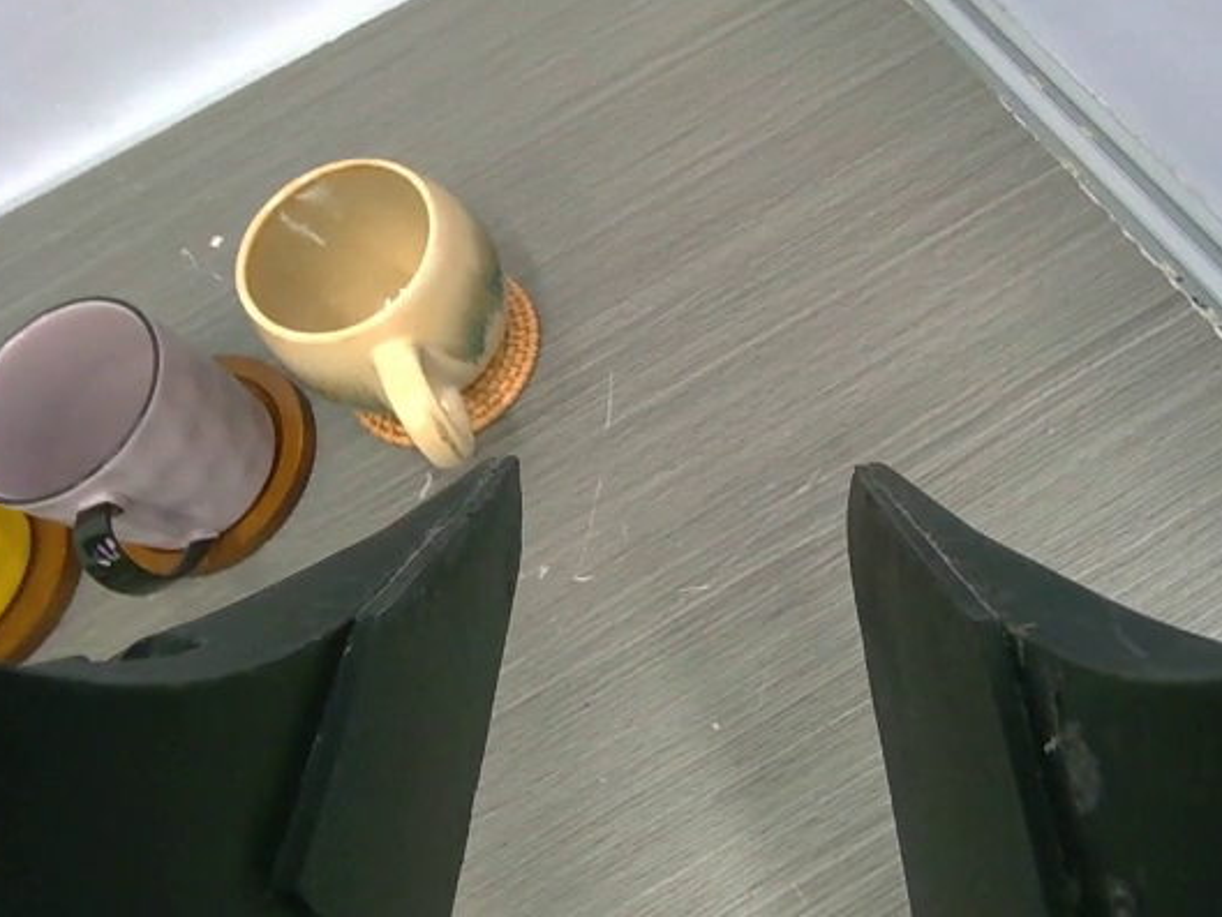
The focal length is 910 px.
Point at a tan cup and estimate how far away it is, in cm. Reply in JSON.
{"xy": [363, 271], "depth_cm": 40.6}
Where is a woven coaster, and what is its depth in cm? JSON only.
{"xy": [504, 352], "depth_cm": 41.6}
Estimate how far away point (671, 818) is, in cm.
33.4
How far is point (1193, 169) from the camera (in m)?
0.397
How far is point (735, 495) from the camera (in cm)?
38.2
